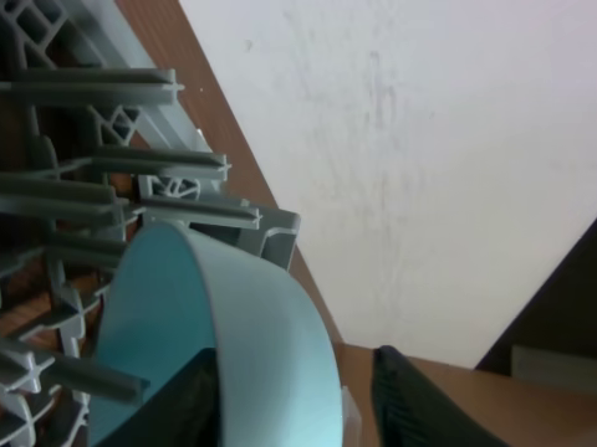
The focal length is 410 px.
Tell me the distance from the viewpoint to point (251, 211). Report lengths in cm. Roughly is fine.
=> About 24 centimeters
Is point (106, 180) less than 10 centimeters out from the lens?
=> Nope
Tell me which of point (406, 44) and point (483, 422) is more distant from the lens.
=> Point (483, 422)
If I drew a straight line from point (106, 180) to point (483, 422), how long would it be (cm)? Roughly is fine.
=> About 112 centimeters
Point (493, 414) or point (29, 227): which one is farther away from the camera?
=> Point (493, 414)
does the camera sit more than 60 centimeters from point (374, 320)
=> Yep
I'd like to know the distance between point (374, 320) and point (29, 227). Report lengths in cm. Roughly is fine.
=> About 83 centimeters
